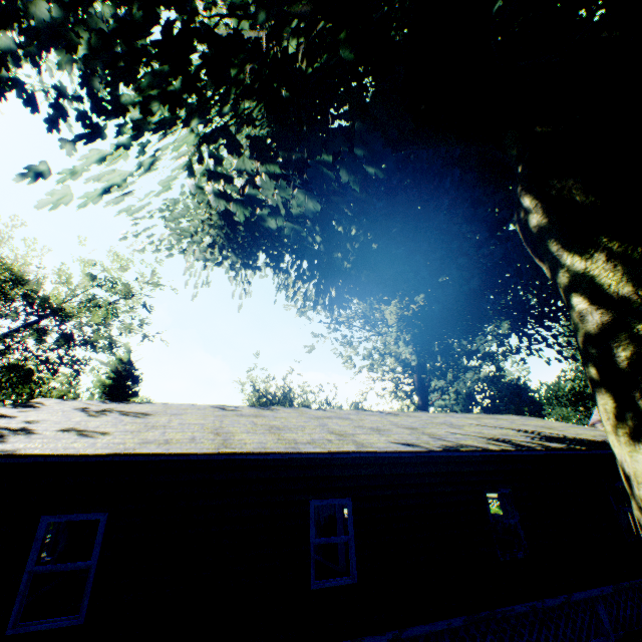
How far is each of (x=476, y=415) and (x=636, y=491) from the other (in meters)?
13.1

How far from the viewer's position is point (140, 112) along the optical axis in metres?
4.20

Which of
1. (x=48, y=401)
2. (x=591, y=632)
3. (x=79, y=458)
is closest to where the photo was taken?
(x=79, y=458)

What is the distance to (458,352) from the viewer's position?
27141 mm

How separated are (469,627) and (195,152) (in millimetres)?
12396

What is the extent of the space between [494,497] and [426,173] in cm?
8275

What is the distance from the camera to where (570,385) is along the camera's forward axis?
59.5m

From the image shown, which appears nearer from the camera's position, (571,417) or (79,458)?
(79,458)

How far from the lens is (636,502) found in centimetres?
339

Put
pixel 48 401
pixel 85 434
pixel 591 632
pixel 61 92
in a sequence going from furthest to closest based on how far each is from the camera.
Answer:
pixel 48 401, pixel 591 632, pixel 85 434, pixel 61 92

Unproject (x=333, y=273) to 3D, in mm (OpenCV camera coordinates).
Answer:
(317, -1204, 8109)

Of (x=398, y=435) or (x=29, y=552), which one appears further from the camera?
(x=398, y=435)

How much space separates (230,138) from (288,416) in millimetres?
8147

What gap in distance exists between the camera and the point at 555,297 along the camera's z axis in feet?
34.3

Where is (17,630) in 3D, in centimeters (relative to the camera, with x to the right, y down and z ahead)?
(-478, 488, 506)

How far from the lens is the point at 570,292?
4145 millimetres

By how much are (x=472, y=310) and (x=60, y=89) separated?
13.1 meters

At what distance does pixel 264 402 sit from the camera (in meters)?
53.1

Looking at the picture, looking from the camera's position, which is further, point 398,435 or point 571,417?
point 571,417

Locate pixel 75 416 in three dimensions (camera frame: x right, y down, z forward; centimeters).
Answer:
(-623, 243, 815)

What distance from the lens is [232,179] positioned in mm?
8648

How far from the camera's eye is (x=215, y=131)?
677cm

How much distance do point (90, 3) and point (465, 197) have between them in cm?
939
